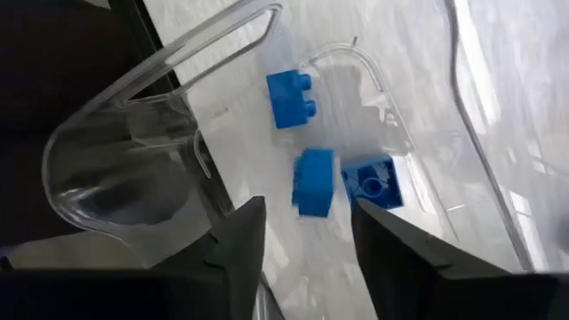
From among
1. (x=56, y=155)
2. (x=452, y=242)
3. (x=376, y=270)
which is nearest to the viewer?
(x=376, y=270)

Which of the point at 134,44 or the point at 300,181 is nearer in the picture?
the point at 300,181

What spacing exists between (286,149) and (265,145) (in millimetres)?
16

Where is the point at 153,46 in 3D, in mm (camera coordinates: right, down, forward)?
(-97, -83, 210)

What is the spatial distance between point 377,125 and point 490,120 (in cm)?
7.1

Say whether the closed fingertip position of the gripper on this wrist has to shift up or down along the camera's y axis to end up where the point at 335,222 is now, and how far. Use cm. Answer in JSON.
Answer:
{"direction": "down", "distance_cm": 2.9}

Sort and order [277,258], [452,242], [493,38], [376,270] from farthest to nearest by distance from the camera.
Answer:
[277,258], [452,242], [493,38], [376,270]

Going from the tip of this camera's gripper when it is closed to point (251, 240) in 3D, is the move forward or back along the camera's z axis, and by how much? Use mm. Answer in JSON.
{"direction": "back", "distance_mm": 33}

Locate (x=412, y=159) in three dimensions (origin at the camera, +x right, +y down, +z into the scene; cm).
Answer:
(8.8, 0.0, 19.9)

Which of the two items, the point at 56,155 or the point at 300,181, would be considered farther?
the point at 300,181

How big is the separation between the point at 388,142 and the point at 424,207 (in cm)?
5.4

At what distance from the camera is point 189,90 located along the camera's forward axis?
21.4cm

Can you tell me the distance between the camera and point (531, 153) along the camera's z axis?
0.185 m

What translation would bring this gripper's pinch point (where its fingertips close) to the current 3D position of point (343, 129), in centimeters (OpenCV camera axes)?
(3.0, -4.0, 9.3)

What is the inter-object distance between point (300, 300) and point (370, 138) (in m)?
0.149

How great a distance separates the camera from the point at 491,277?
0.047m

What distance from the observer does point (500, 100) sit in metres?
0.181

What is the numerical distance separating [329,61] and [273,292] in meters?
0.191

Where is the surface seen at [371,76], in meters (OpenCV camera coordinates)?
(0.057, -0.056, 0.191)

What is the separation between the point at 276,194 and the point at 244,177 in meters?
0.029

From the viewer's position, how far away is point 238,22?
0.196 metres

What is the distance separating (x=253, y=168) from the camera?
22.1 centimetres

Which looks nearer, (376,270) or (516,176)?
(376,270)

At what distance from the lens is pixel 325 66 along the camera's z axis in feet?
0.637

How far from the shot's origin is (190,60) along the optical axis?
0.684ft

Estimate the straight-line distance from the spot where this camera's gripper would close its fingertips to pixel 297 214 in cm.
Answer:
11.7

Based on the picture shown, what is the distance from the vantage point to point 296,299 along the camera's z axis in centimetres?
24.3
